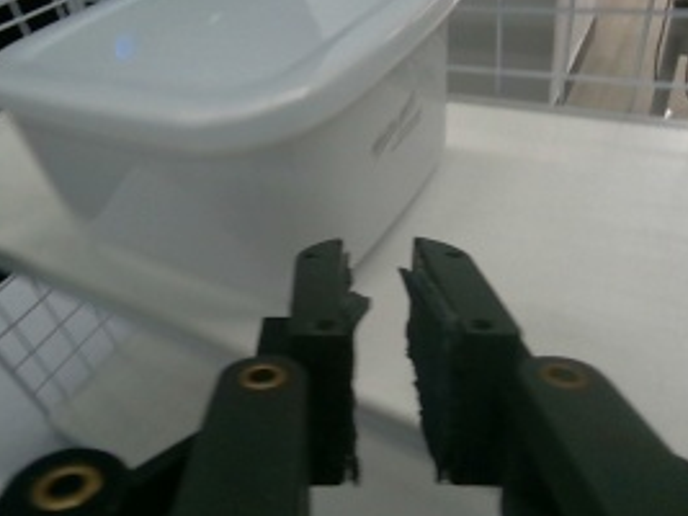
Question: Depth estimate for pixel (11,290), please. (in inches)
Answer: Its depth is about 19.8 inches.

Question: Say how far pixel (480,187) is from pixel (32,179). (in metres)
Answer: approx 0.194 metres

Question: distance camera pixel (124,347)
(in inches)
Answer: Its depth is about 16.4 inches.

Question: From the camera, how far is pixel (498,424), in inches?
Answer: It's 2.9 inches away.

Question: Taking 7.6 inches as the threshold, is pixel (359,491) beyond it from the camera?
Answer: yes

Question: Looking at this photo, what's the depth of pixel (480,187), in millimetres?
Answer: About 204 millimetres from the camera.

